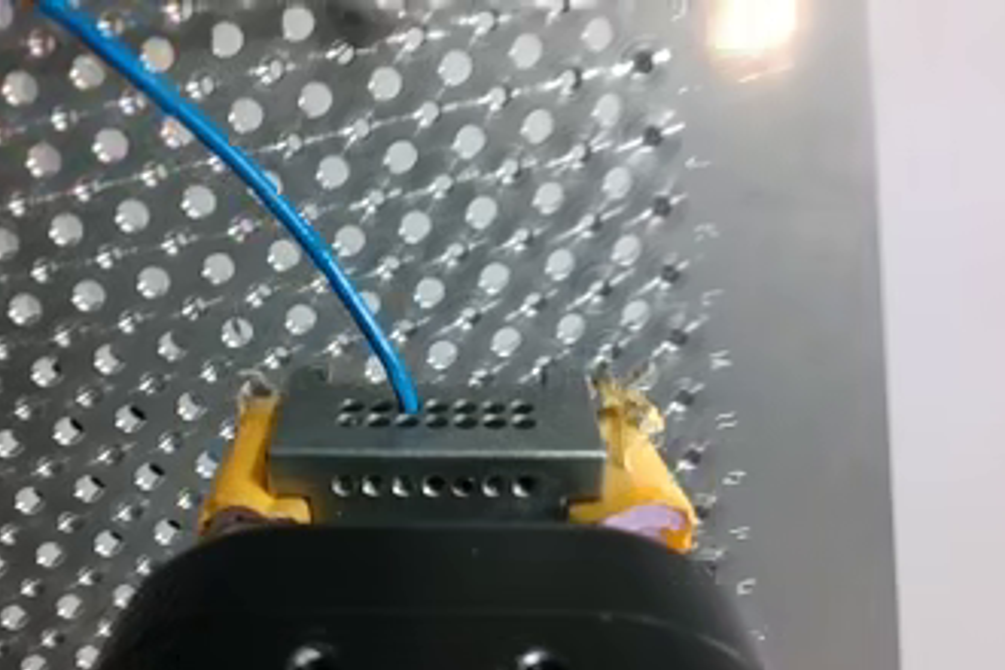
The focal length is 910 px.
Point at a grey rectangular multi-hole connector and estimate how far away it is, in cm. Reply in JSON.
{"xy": [494, 458], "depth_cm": 11.7}
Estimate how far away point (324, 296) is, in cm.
27.7
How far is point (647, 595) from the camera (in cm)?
8.0
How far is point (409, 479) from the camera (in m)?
0.121
